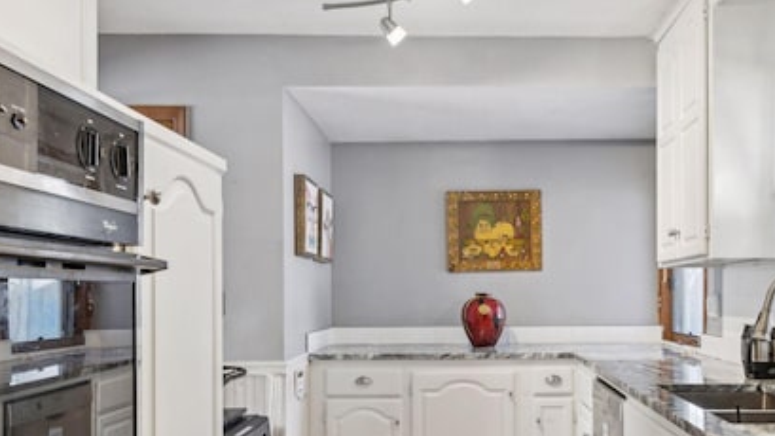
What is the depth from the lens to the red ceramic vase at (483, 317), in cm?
431.6
